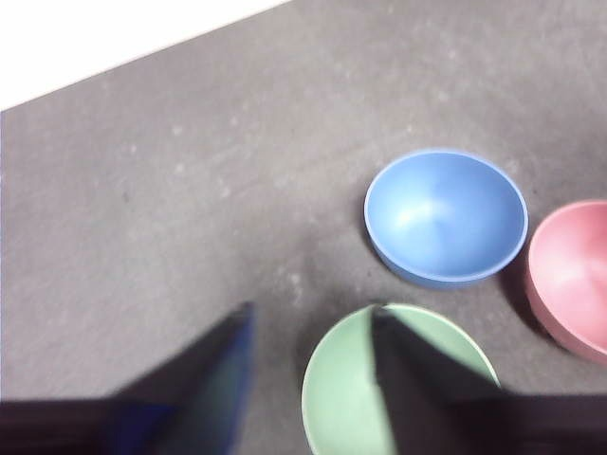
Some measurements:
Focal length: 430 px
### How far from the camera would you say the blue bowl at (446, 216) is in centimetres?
Around 48.2 centimetres

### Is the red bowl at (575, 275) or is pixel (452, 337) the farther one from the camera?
The red bowl at (575, 275)

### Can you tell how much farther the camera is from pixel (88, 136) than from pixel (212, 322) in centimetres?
Around 19.0 centimetres

